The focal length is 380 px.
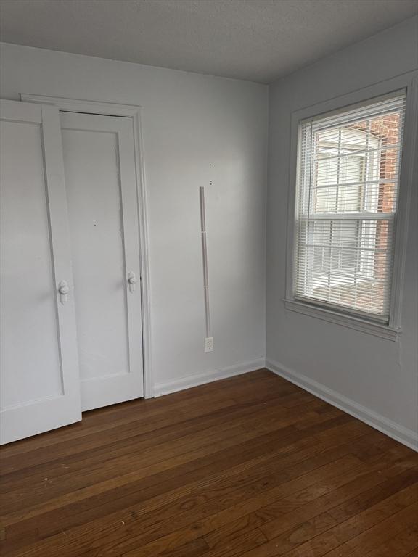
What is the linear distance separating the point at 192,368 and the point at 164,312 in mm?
580

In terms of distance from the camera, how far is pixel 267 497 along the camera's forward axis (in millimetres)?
1966

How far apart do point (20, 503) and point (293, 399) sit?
1.95 m

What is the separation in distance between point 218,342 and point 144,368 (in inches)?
27.8

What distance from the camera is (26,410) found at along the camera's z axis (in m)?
2.50

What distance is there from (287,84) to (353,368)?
2.27 m

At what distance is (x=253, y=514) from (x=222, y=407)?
3.46ft

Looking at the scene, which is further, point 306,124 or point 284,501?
point 306,124

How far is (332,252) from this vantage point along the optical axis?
2.80 m

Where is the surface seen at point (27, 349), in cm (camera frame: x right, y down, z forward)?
(-118, 47, 248)

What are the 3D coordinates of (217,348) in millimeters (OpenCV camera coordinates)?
(74, 618, 3344)

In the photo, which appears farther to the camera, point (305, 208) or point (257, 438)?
point (305, 208)

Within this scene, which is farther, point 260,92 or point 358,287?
point 260,92

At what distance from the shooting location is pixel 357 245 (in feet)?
8.55

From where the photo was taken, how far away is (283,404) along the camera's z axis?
2910 millimetres

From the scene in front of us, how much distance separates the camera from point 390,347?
8.02ft

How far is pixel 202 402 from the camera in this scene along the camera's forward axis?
298 cm

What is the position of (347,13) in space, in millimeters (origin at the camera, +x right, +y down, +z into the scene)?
(754, -1446, 2066)

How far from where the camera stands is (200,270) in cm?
316

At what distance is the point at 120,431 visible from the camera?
8.52ft

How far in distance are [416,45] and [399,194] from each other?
82 centimetres

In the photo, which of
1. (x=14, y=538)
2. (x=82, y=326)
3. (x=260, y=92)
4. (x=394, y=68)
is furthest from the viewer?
(x=260, y=92)

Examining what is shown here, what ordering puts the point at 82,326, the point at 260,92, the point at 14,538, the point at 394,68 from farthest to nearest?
the point at 260,92 → the point at 82,326 → the point at 394,68 → the point at 14,538
